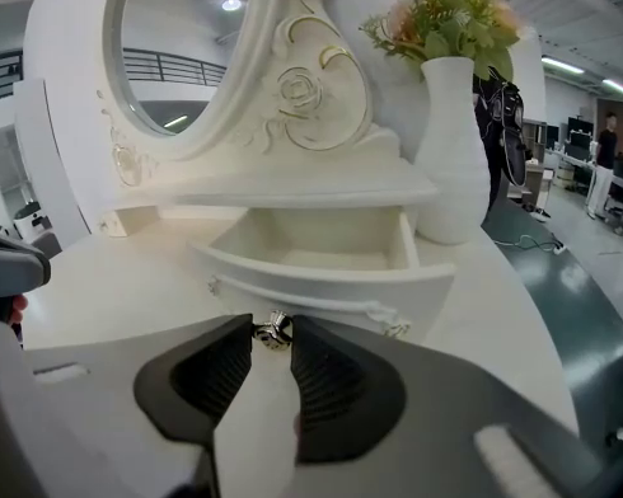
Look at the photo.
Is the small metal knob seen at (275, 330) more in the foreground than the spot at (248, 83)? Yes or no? yes
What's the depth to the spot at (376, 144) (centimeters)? About 23.9 cm from the camera.
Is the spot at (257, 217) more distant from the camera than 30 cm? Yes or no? no
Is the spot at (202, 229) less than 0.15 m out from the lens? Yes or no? no
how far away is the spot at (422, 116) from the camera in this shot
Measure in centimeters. It's about 22.7 cm away.
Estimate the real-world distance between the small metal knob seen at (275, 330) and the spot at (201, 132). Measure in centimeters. approx 34.8 cm
